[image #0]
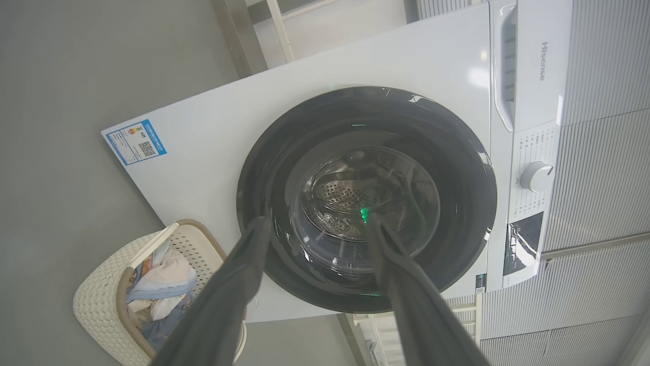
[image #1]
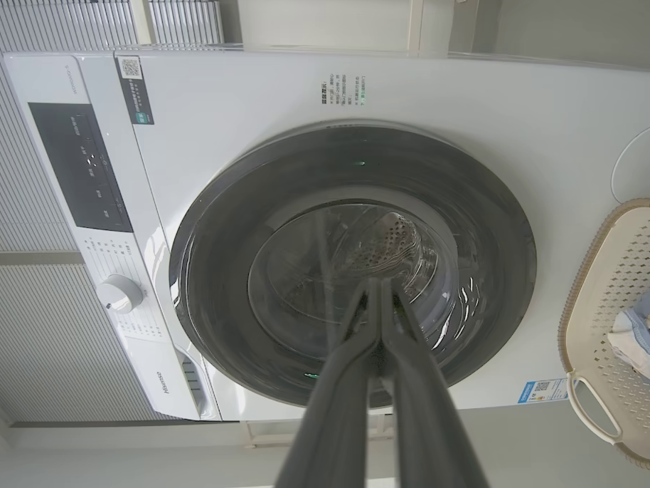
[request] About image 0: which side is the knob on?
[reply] right
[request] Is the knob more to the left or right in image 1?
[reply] left
